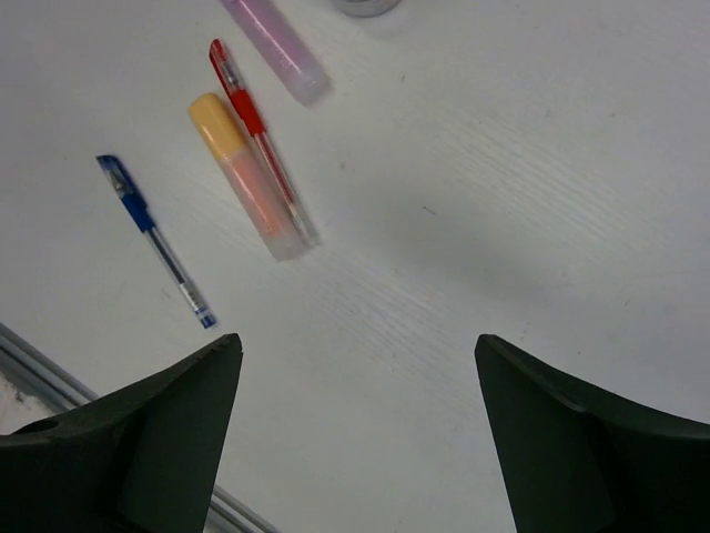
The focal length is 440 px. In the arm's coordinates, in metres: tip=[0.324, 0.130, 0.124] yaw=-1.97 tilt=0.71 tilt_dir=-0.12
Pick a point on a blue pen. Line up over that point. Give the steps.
Blue pen: at (112, 167)
Where the gripper would land: (405, 272)
Offset right in the image ≈ -0.213 m
Offset up in the image ≈ 0.071 m
Image right, in the arm's axes = (cos(yaw), sin(yaw)) = (cos(-1.97), sin(-1.97)) = (-0.389, -0.921)
Image up, in the arm's axes = (-sin(yaw), cos(yaw)) = (0.921, -0.389)
Move = offset right * image right + offset up * image up = -0.213 * (-0.389, -0.921) + 0.071 * (0.921, -0.389) = (0.148, 0.169) m
Target = tip + move = (0.324, 0.130) + (0.148, 0.169) = (0.472, 0.299) m
Length of the move = sqrt(0.148^2 + 0.169^2) = 0.225 m
Lined up before moving (within 0.02 m)? 0.225 >= 0.02, so no
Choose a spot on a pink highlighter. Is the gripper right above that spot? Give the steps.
Pink highlighter: at (257, 17)
Where the gripper would land: (405, 272)
Offset right in the image ≈ -0.090 m
Offset up in the image ≈ 0.157 m
Image right, in the arm's axes = (cos(yaw), sin(yaw)) = (cos(-1.97), sin(-1.97)) = (-0.389, -0.921)
Image up, in the arm's axes = (-sin(yaw), cos(yaw)) = (0.921, -0.389)
Move = offset right * image right + offset up * image up = -0.090 * (-0.389, -0.921) + 0.157 * (0.921, -0.389) = (0.180, 0.022) m
Target = tip + move = (0.324, 0.130) + (0.180, 0.022) = (0.504, 0.152) m
Length of the move = sqrt(0.180^2 + 0.022^2) = 0.181 m
Lined up (within 0.02 m)? 0.181 >= 0.02, so no
